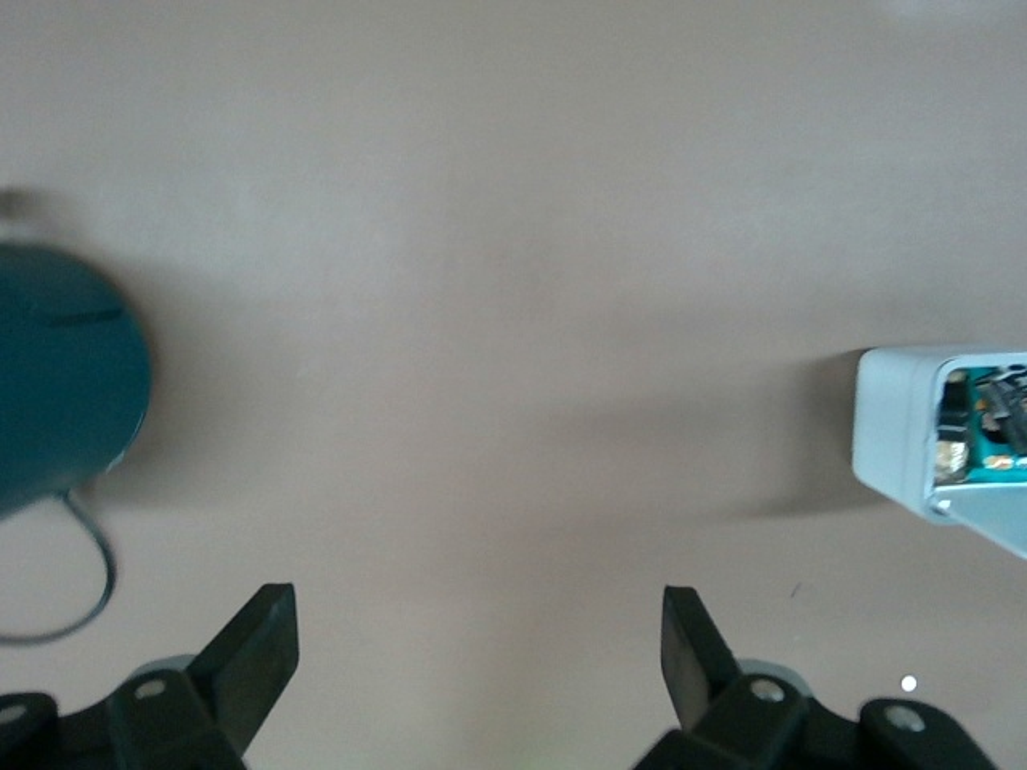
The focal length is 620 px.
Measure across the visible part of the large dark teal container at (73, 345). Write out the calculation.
Physical size ≈ 20.0 cm
Opposite edges: (75, 260), (75, 485)
Size in the image = 485 − 260 = 225 px
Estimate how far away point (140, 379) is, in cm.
57.5
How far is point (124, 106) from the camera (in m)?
0.554
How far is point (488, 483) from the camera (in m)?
0.635
